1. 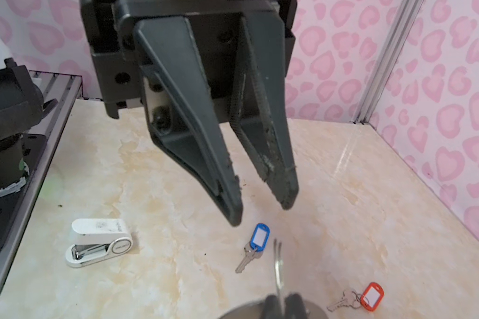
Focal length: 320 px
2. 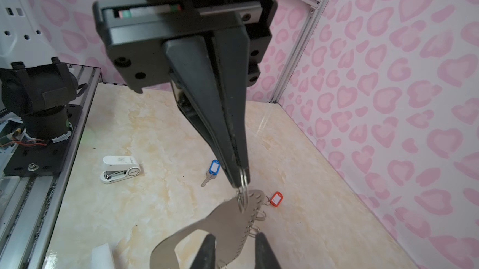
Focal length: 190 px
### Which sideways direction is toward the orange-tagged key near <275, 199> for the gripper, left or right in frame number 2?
Right.

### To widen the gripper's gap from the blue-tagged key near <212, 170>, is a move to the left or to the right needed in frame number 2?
Right.

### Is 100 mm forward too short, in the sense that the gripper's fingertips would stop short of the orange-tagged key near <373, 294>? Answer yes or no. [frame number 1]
Yes.

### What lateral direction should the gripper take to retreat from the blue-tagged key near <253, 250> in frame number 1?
Right.

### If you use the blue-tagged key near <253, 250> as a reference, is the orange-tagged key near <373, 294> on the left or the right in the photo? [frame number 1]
Right.

